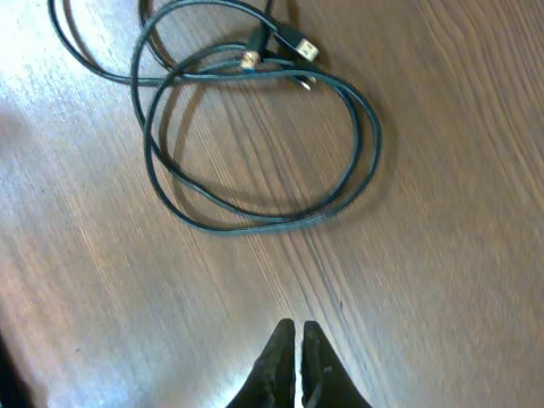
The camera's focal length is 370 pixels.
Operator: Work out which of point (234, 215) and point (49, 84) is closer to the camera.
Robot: Point (234, 215).
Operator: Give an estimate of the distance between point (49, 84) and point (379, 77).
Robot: 29.5 cm.
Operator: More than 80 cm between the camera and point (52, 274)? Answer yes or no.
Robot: No.
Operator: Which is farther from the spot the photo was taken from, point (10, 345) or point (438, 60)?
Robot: Point (10, 345).
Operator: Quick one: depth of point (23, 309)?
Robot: 37.9 cm.
